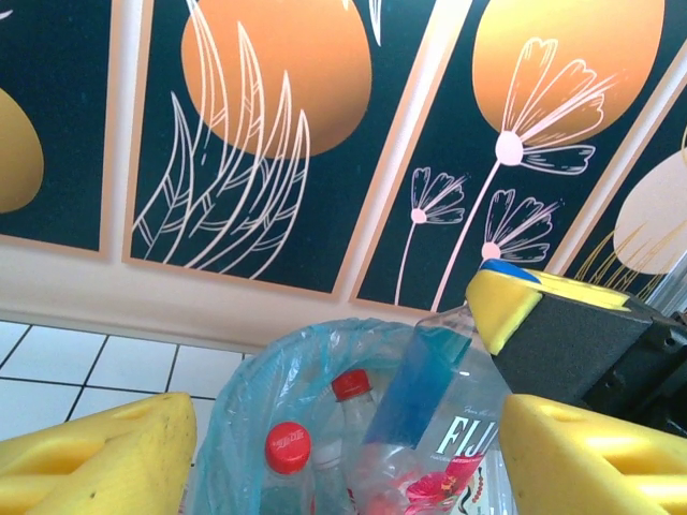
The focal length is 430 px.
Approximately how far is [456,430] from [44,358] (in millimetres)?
569

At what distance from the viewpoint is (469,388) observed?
20.1 cm

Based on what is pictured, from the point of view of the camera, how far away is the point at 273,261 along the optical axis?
65.0 centimetres

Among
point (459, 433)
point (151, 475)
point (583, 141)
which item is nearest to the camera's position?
point (151, 475)

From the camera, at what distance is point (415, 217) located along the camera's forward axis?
2.117 feet

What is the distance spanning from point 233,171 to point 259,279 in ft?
0.579

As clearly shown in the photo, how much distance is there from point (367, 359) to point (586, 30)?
517mm

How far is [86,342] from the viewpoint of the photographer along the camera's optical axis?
23.55 inches

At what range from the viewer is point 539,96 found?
576 millimetres

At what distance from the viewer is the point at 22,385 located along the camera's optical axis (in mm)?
513

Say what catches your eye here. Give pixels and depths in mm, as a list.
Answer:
- bag (248, 398): 261 mm

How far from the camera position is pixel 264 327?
71.0 cm

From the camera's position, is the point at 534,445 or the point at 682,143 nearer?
the point at 534,445

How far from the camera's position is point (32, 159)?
52.6 centimetres

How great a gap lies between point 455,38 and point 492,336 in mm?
469

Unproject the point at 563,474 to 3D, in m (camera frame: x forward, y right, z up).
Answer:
(0.069, 0.036, -0.035)

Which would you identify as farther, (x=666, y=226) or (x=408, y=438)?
(x=666, y=226)

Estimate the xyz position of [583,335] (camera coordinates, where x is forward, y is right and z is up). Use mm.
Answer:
(160, 92, -29)
